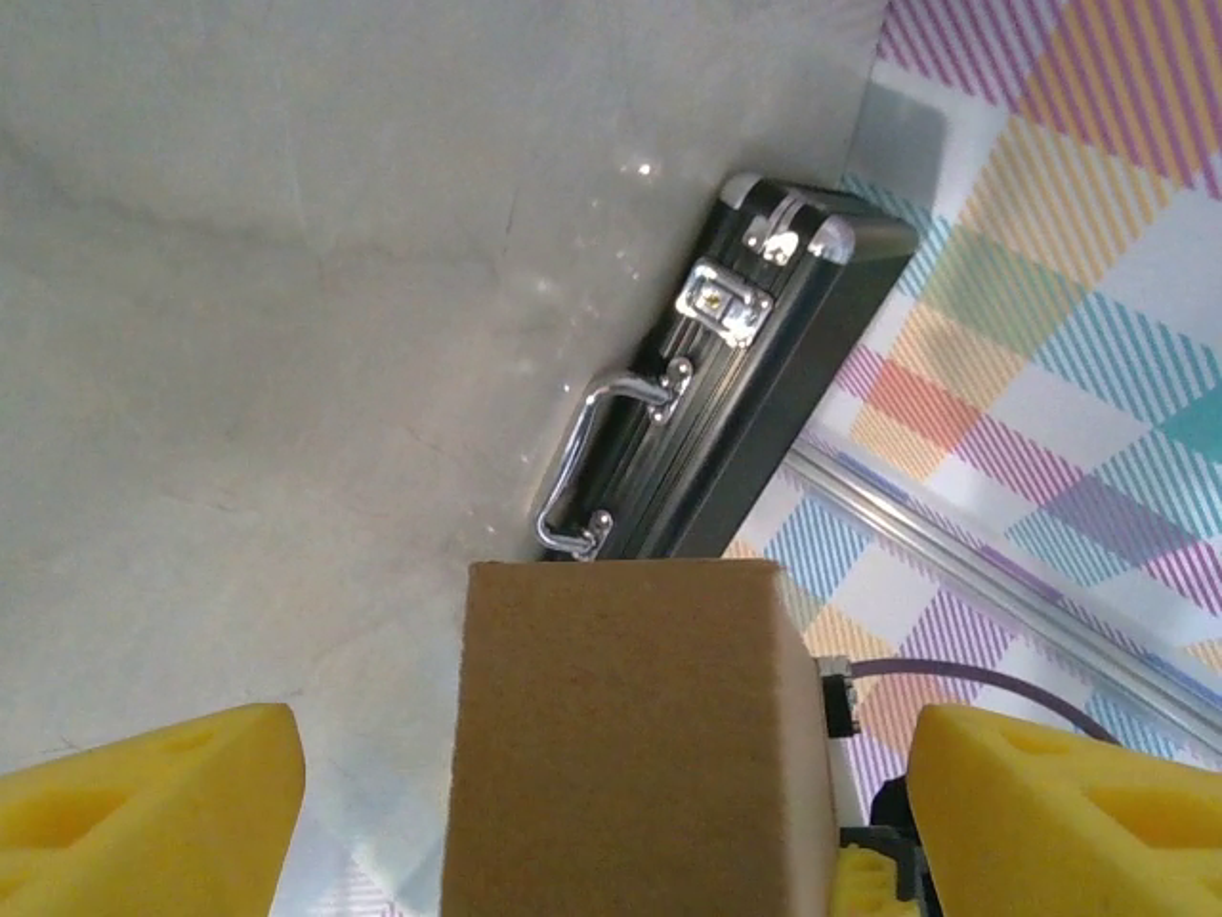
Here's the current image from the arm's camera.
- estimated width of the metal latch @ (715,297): 2.4 cm
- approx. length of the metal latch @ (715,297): 3.8 cm
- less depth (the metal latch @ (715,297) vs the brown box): The brown box
